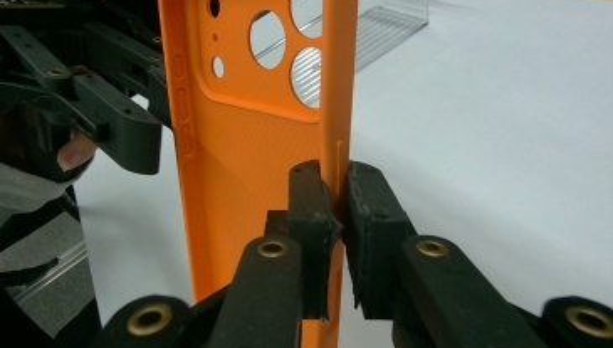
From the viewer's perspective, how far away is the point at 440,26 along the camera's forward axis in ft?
1.25

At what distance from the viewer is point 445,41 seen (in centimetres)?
36.1

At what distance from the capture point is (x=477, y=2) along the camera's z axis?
1.281 ft

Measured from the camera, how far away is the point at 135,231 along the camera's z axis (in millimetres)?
318

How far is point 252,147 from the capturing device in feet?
0.34

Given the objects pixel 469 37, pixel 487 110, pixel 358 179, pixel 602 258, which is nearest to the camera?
pixel 358 179

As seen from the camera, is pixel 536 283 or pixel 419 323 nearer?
pixel 419 323

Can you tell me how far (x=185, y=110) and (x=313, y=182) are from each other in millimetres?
56

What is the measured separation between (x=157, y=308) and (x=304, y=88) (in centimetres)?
33.5

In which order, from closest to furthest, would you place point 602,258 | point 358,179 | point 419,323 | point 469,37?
point 419,323, point 358,179, point 602,258, point 469,37

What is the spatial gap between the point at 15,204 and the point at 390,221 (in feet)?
0.82

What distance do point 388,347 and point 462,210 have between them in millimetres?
96

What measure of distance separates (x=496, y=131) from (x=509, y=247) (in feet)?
0.31

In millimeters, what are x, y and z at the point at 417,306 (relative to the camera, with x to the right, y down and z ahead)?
(19, 22, 62)

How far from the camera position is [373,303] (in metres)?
0.07

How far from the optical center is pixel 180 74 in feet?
0.37

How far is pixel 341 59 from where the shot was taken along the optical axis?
74 millimetres

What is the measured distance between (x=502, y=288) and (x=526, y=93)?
0.16 metres

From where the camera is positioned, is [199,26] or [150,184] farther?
[150,184]

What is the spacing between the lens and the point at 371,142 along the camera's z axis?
300 millimetres

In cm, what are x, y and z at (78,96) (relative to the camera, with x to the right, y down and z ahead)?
(-8.5, -2.9, 13.3)

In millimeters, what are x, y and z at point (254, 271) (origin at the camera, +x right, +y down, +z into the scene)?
(-9, 16, 60)

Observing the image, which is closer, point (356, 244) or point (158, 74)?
point (356, 244)
